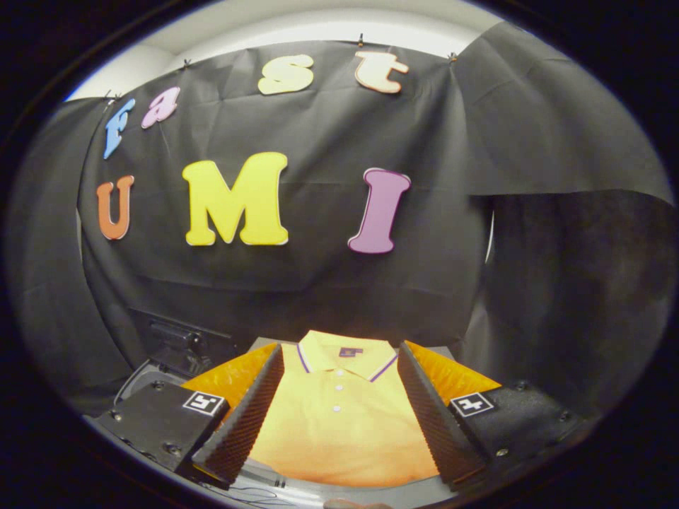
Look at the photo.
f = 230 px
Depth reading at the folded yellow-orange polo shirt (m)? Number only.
0.19
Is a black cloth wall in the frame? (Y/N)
Y.
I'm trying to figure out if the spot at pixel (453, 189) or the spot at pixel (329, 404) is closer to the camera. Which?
spot at pixel (329, 404)
